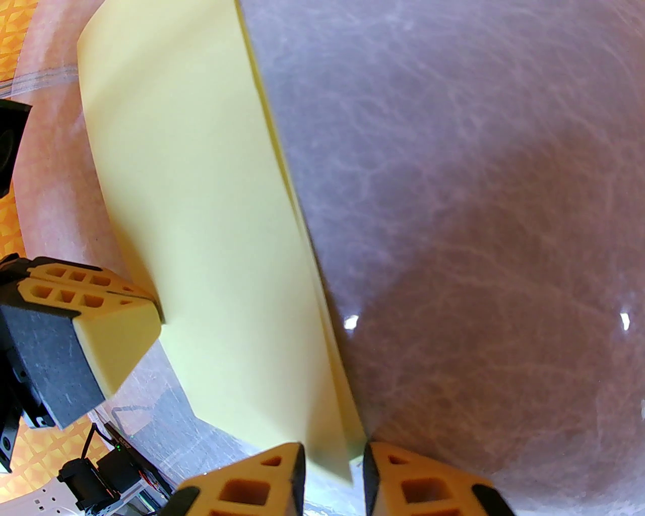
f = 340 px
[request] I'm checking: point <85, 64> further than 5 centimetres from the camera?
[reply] Yes
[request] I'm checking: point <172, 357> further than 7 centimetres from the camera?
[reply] Yes
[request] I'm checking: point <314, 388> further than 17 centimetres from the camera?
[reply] No
